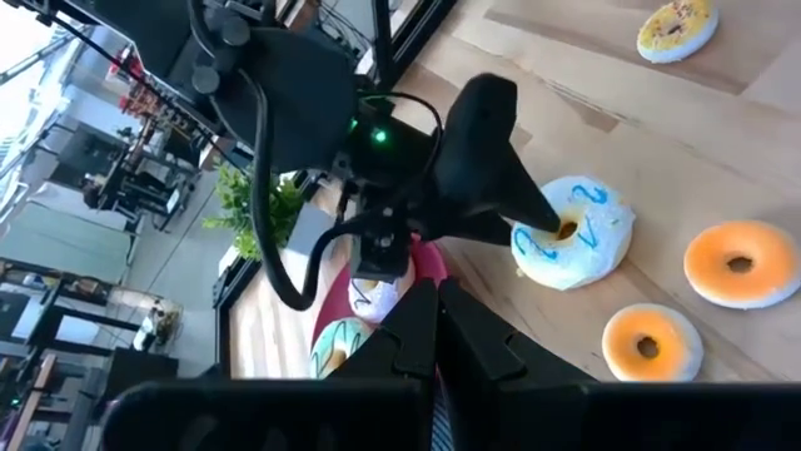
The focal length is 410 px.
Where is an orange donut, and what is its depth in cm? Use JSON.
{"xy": [741, 256], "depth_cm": 21.5}
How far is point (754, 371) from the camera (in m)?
0.202
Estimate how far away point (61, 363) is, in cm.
331.9
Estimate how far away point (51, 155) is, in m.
4.569
